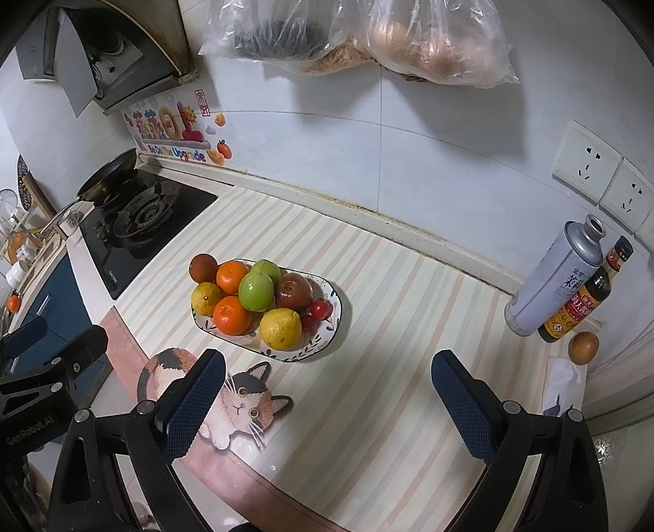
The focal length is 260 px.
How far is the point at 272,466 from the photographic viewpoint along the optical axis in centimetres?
27.9

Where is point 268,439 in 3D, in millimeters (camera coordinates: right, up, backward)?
(-84, -246, -306)

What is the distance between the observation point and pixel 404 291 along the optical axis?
440 mm

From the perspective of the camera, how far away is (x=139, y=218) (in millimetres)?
629

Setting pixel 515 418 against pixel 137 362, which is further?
pixel 137 362

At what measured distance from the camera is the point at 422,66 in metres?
0.176

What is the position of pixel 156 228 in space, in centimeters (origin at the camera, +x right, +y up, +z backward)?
(-47.0, 10.9, -60.7)

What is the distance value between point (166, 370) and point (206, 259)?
217 millimetres

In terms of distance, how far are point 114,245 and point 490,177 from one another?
0.944m

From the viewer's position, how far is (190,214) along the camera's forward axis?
635 mm

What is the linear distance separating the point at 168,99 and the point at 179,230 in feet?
1.401

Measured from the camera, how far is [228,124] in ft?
1.735

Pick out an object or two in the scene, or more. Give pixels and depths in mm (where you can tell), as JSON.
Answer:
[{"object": "bottles", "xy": [582, 304]}, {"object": "striped counter", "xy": [370, 287], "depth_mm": 451}]

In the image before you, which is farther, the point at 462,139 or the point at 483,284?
the point at 483,284

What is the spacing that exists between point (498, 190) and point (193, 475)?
0.655 meters

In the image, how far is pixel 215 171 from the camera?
698 mm

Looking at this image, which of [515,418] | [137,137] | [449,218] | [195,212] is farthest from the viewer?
[137,137]

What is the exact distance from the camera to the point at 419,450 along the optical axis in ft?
0.911
